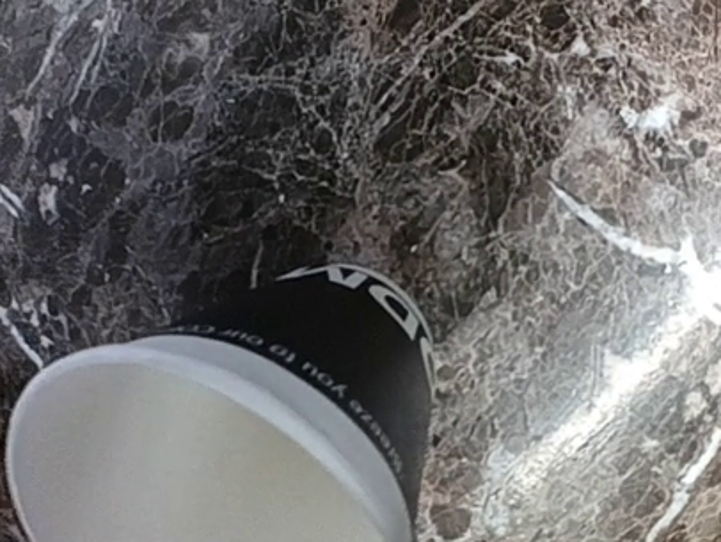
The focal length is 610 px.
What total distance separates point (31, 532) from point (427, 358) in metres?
0.12

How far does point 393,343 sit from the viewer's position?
14.9 centimetres

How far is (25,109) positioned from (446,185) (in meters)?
0.17

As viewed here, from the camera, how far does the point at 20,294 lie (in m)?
0.24

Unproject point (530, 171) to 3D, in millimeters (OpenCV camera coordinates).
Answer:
(50, -29, 173)

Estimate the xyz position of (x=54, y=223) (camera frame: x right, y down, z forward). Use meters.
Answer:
(-0.125, -0.019, 0.227)

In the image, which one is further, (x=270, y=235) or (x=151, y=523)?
(x=270, y=235)

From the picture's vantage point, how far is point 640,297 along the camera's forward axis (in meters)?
0.17

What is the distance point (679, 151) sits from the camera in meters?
0.16

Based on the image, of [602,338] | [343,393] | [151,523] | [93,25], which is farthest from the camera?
[93,25]

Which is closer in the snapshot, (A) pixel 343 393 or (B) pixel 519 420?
(A) pixel 343 393

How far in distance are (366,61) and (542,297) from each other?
0.296ft

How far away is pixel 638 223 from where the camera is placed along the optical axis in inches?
6.60

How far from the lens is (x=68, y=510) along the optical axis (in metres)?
0.12

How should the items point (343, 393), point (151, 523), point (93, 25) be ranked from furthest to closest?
1. point (93, 25)
2. point (151, 523)
3. point (343, 393)

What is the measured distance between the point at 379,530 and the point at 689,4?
160mm

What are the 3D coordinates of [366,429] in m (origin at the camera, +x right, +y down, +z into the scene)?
(0.001, 0.028, 0.106)

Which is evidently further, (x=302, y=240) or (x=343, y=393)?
(x=302, y=240)

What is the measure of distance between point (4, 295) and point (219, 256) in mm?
122

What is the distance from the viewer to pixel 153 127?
0.668ft

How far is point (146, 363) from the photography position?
3.73 inches

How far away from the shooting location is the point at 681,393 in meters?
0.18

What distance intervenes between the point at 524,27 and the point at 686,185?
0.218 ft
